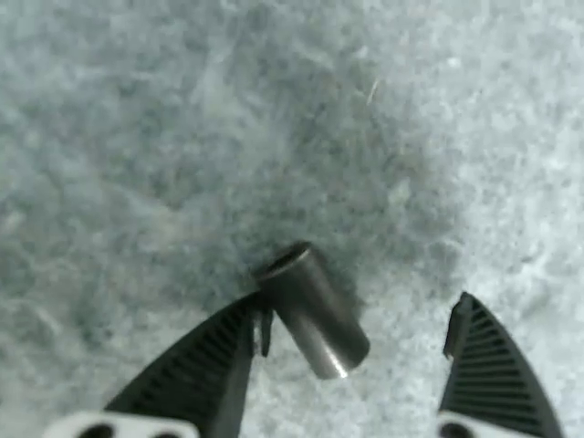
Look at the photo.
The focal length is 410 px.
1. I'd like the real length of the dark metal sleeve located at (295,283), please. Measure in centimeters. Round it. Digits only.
3
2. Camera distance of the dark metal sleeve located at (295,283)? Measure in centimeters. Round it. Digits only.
10
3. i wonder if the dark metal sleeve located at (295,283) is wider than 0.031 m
no
